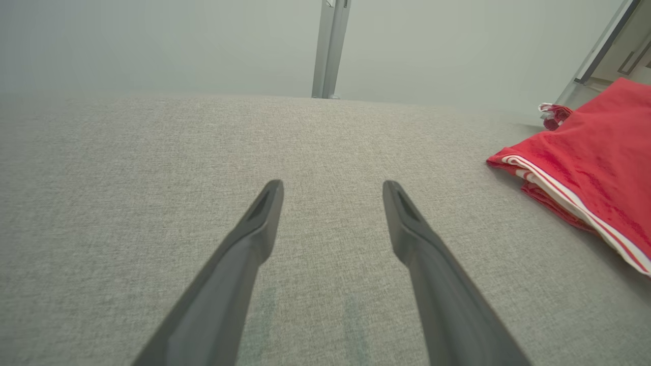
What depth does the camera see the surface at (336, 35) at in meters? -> It's roughly 0.611 meters from the lens.
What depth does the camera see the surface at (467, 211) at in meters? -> It's roughly 0.216 meters from the lens.
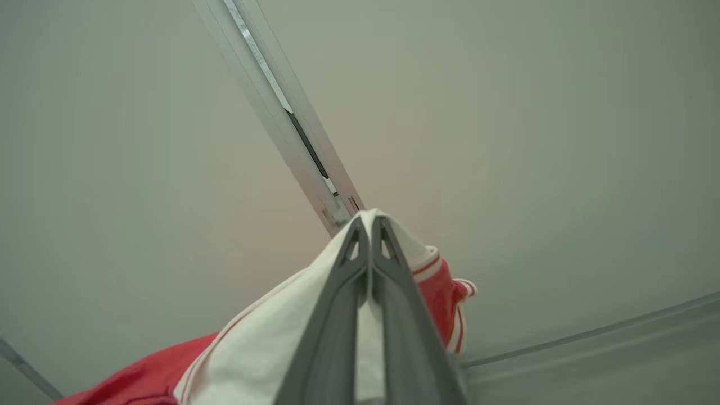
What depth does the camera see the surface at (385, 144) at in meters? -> It's roughly 0.362 meters from the lens.
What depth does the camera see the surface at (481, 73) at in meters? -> It's roughly 0.318 meters from the lens.
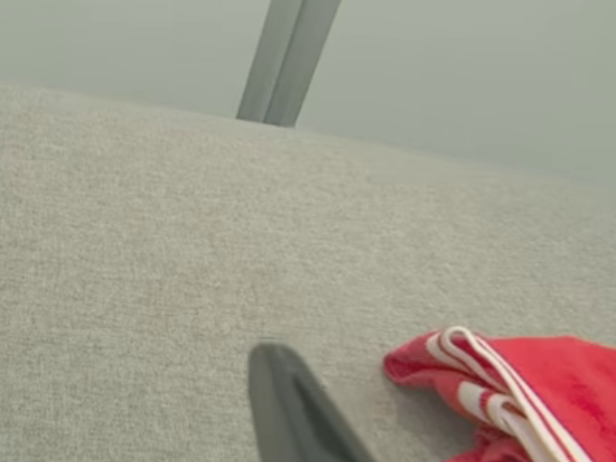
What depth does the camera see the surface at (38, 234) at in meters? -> It's roughly 0.280 meters from the lens.
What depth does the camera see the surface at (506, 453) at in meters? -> It's roughly 0.246 meters from the lens.
